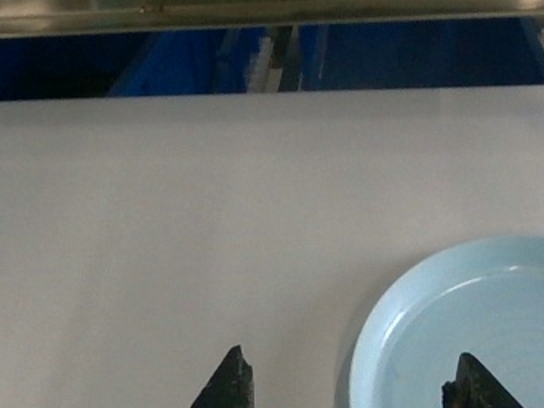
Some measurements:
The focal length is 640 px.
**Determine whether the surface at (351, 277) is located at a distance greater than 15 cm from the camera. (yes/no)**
Yes

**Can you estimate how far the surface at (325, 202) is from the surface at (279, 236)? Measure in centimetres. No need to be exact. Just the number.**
4

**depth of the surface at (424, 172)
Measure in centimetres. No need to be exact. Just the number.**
42

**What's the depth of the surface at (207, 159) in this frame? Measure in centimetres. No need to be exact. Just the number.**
45

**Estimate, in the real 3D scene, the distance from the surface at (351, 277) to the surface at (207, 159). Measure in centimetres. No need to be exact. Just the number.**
14

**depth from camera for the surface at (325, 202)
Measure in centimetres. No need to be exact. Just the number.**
41

